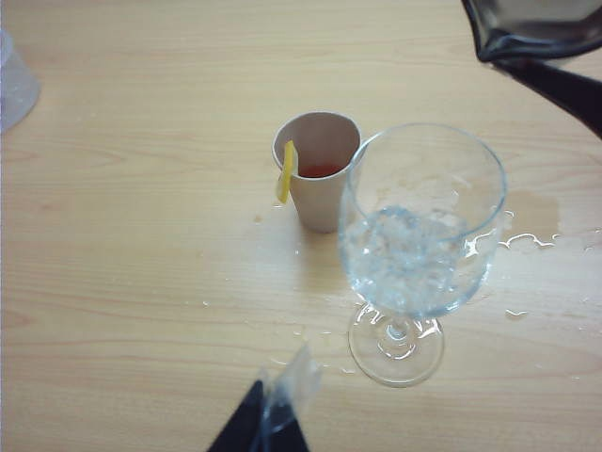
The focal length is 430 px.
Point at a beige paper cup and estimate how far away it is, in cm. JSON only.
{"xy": [324, 137], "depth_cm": 37.8}
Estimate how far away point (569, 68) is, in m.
0.496
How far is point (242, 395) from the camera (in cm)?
33.1
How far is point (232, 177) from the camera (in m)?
0.458
